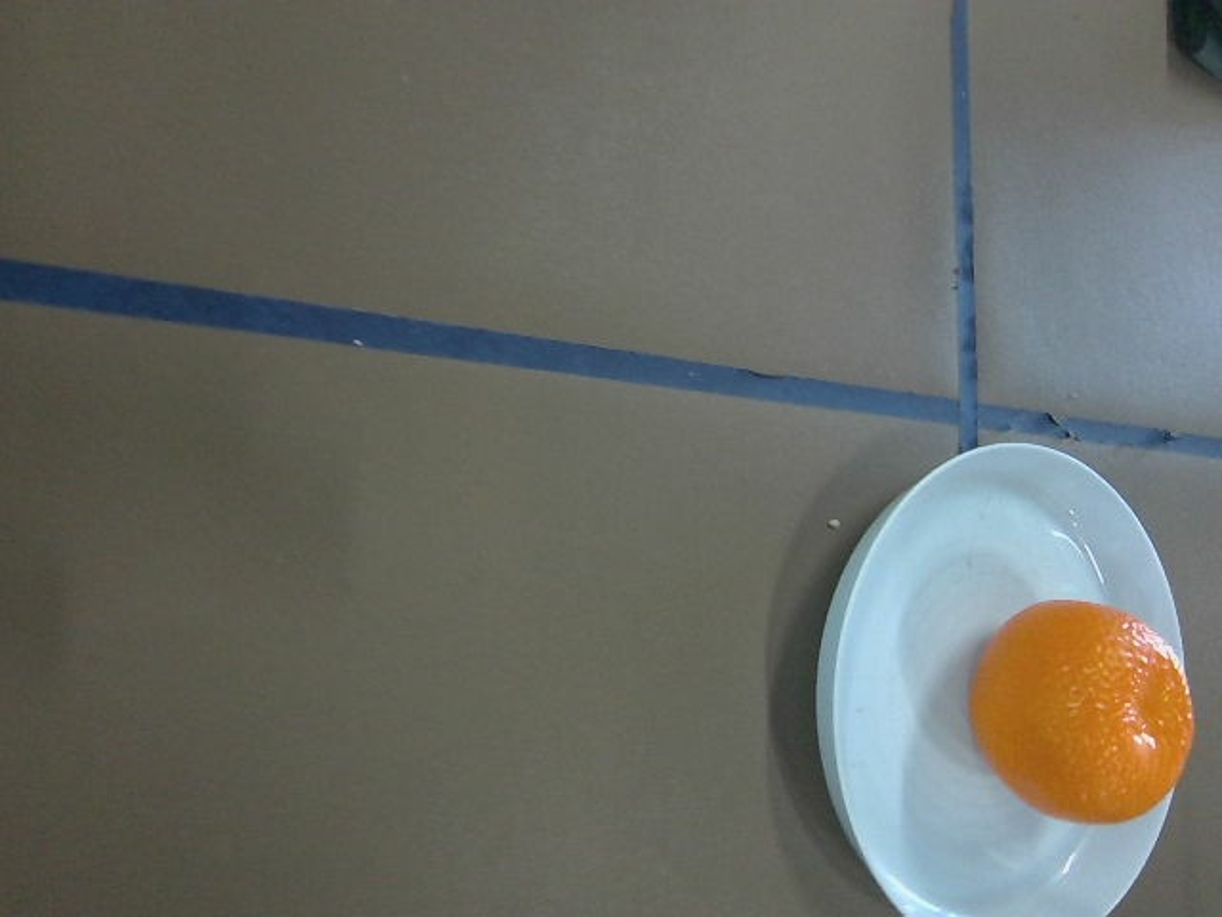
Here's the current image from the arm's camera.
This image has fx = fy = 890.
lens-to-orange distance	309 mm
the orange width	78 mm
